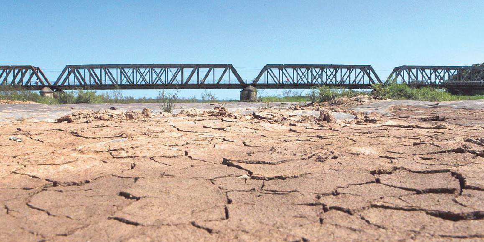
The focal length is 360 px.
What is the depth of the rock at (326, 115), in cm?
616.8
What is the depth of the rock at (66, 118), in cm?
554.3
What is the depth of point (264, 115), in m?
6.346
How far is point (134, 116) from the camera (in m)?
5.996
